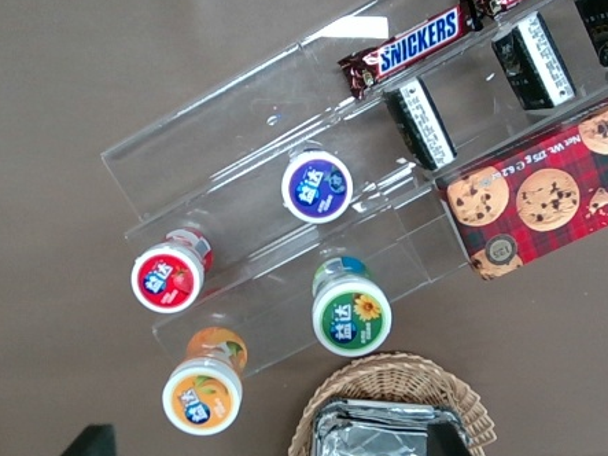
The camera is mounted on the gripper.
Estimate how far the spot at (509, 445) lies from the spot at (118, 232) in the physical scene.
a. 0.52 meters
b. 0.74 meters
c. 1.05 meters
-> a
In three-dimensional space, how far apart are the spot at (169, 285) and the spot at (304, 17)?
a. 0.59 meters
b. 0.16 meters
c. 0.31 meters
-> c
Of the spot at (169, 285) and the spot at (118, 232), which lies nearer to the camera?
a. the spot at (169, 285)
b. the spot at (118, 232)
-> a
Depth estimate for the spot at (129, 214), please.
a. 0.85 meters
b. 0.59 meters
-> b
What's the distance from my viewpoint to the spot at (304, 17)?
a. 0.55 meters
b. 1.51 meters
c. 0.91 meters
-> a
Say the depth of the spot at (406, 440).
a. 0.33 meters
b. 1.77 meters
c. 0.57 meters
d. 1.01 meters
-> c
